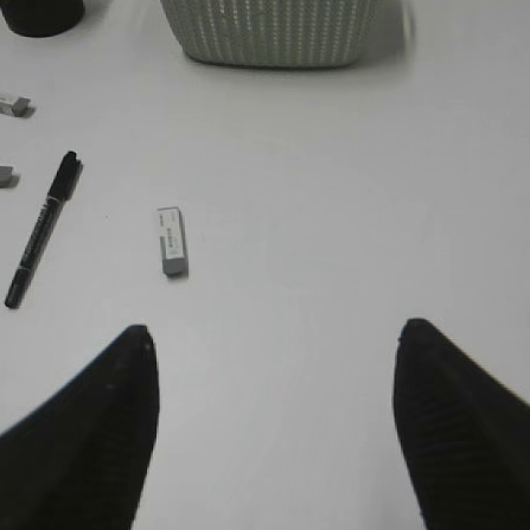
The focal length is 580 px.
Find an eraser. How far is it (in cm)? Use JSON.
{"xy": [170, 217], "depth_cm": 42.3}
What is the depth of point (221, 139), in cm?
48.2
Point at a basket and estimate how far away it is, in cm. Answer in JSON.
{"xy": [251, 26], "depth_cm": 49.0}
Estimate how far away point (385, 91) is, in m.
0.515
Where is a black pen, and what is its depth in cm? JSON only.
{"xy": [59, 193], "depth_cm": 43.9}
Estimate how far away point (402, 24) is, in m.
0.570
